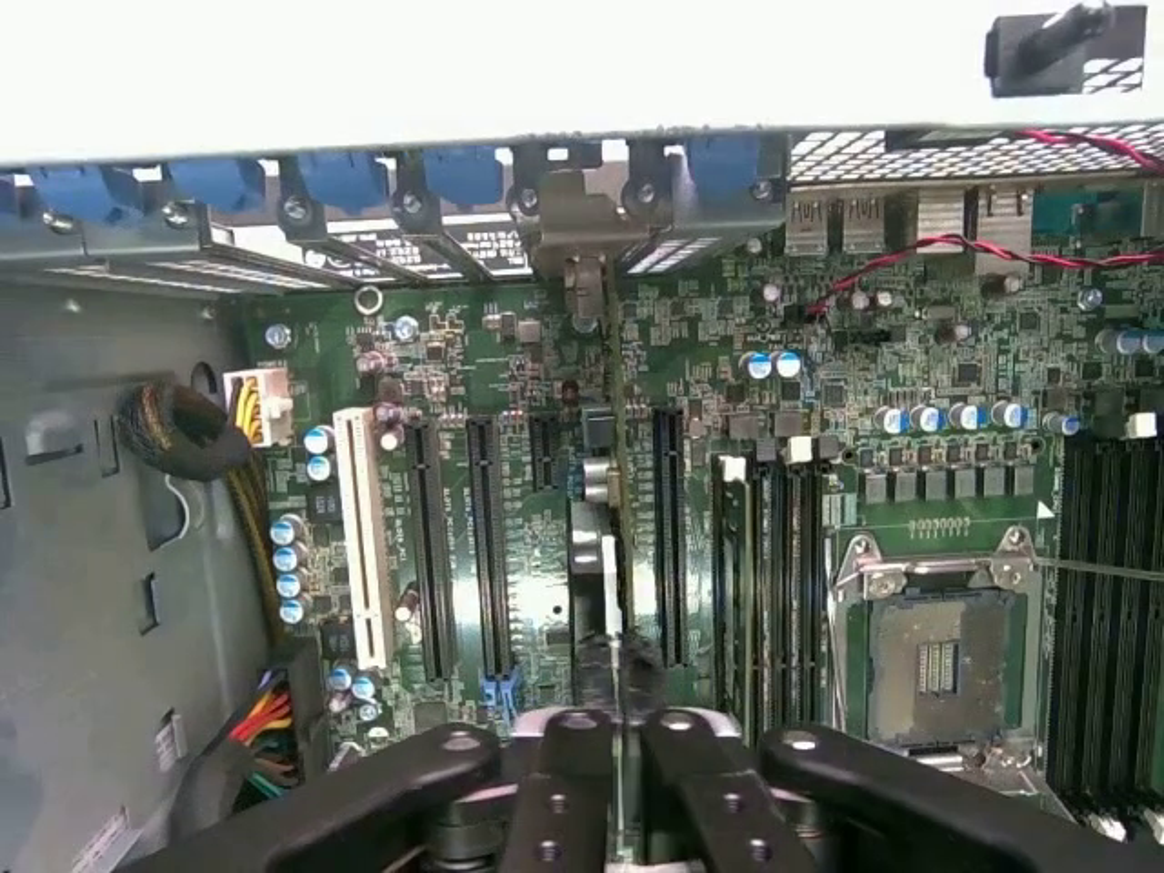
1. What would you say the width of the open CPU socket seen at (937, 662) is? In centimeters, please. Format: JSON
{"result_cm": 5.5}
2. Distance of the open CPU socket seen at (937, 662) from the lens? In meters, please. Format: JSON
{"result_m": 0.256}
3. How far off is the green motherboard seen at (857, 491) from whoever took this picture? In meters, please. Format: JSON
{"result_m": 0.247}
